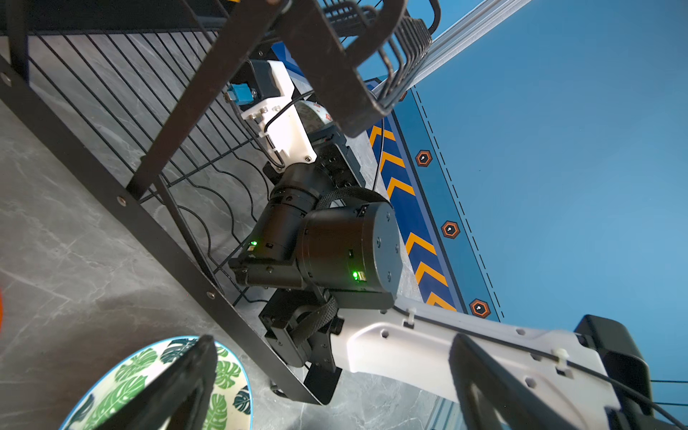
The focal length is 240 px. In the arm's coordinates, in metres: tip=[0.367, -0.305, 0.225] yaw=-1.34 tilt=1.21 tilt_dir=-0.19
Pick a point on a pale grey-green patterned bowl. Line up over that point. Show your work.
Pale grey-green patterned bowl: pixel (123, 382)
Going straight down, the gripper lands at: (164, 359)
Gap right in the image ≈ -0.030 m
Gap up in the image ≈ -0.014 m
Image right, in the arm's axes = (cos(yaw), sin(yaw)) = (cos(-1.34), sin(-1.34)) = (0.229, -0.973)
Image up, in the arm's axes = (-sin(yaw), cos(yaw)) = (0.973, 0.229)
Move = gap right * image right + gap up * image up = -0.030 * (0.229, -0.973) + (-0.014) * (0.973, 0.229) = (-0.020, 0.026) m
Goal = tip + move = (0.367, -0.305) + (-0.020, 0.026) = (0.347, -0.279) m
Length of the move = sqrt((-0.020)^2 + 0.026^2) = 0.033 m
Lined up already (within 0.02 m)? 0.033 >= 0.02, so no
